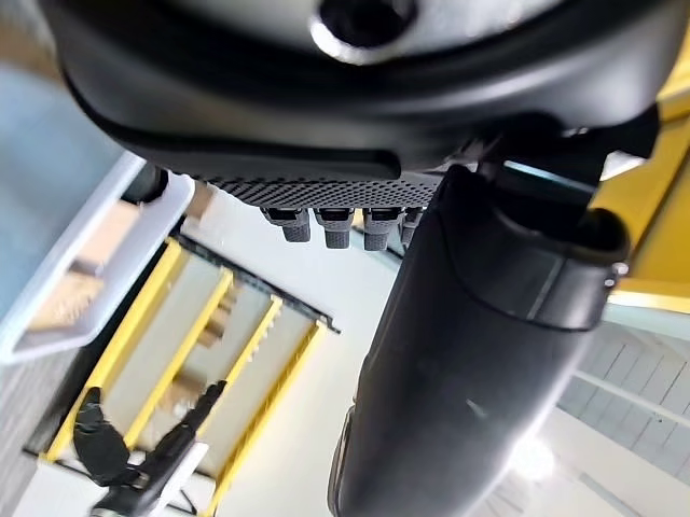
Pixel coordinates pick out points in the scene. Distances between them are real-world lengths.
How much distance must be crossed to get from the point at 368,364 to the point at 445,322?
30mm

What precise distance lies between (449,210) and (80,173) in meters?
0.791

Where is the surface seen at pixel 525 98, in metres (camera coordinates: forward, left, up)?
(0.042, -0.021, 0.022)

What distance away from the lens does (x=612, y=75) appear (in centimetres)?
3.8

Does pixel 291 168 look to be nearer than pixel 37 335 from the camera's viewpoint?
Yes

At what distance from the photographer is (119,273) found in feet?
3.007

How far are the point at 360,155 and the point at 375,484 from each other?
0.083 m

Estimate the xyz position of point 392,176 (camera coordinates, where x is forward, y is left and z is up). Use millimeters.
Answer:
(61, -6, 18)

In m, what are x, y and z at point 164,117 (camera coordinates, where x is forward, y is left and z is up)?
(0.052, 0.031, 0.024)

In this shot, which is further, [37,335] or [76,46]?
[37,335]

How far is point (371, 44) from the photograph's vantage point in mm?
41

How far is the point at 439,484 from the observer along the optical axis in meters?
0.077

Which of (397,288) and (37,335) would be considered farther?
(37,335)

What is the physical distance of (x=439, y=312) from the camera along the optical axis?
63 mm

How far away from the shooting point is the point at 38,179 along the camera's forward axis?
1.955ft

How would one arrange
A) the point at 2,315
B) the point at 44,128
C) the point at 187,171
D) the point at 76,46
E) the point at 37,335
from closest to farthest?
the point at 76,46
the point at 187,171
the point at 2,315
the point at 44,128
the point at 37,335

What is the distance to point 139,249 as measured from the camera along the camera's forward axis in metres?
0.940

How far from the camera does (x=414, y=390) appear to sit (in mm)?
67

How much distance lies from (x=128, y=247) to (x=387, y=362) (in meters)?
1.085

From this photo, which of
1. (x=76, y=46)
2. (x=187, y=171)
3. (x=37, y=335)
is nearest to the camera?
(x=76, y=46)

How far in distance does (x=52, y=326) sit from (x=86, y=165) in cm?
41.3

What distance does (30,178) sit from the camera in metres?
0.593

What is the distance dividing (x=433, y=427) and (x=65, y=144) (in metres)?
0.836
